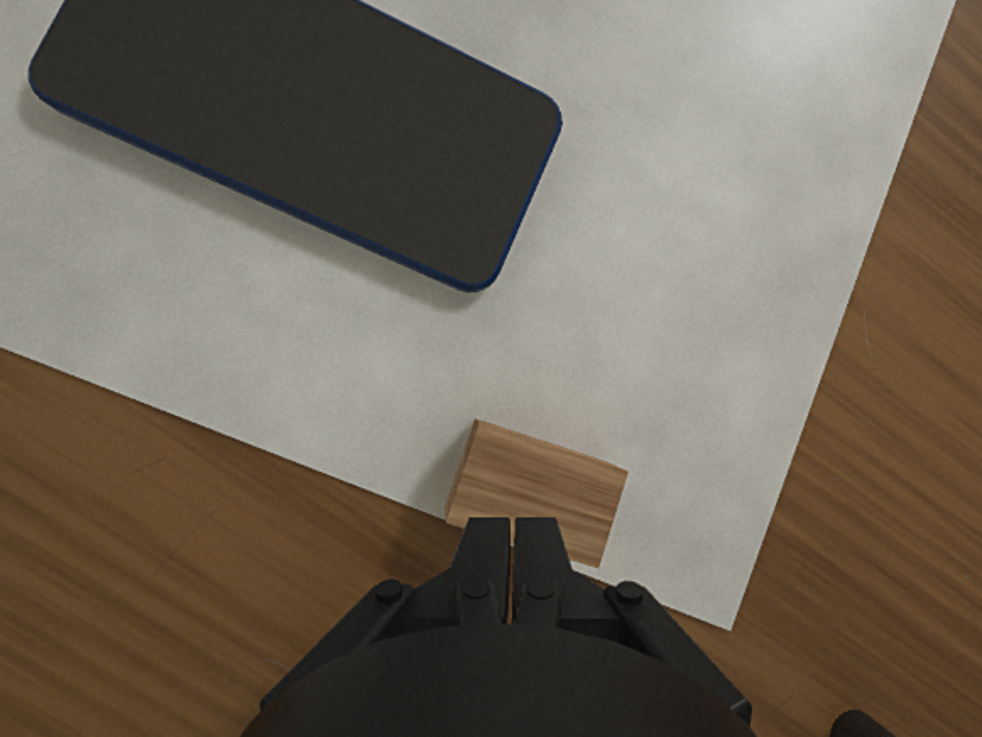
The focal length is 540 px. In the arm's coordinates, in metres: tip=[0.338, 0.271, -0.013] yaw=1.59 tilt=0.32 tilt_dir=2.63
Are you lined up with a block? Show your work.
Block: pixel (536, 487)
Spot straight below the gripper: (495, 506)
Offset right in the image ≈ 0.013 m
Offset up in the image ≈ 0.006 m
Image right, in the arm's axes = (cos(yaw), sin(yaw)) = (cos(1.59), sin(1.59)) = (-0.019, 1.000)
Image up, in the arm's axes = (-sin(yaw), cos(yaw)) = (-1.000, -0.019)
Move = offset right * image right + offset up * image up = 0.013 * (-0.019, 1.000) + 0.006 * (-1.000, -0.019) = (-0.006, 0.013) m
Target = tip + move = (0.338, 0.271) + (-0.006, 0.013) = (0.332, 0.284) m
Length of the move = sqrt((-0.006)^2 + 0.013^2) = 0.014 m
Lined up (within 0.02 m)? 0.014 < 0.02, so yes
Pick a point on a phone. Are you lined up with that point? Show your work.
Phone: pixel (303, 103)
Spot straight below the gripper: (495, 506)
Offset right in the image ≈ -0.058 m
Offset up in the image ≈ 0.122 m
Image right, in the arm's axes = (cos(yaw), sin(yaw)) = (cos(1.59), sin(1.59)) = (-0.019, 1.000)
Image up, in the arm's axes = (-sin(yaw), cos(yaw)) = (-1.000, -0.019)
Move = offset right * image right + offset up * image up = -0.058 * (-0.019, 1.000) + 0.122 * (-1.000, -0.019) = (-0.121, -0.060) m
Target = tip + move = (0.338, 0.271) + (-0.121, -0.060) = (0.217, 0.211) m
Length of the move = sqrt((-0.121)^2 + (-0.060)^2) = 0.135 m
Lined up (within 0.02 m)? 0.135 >= 0.02, so no
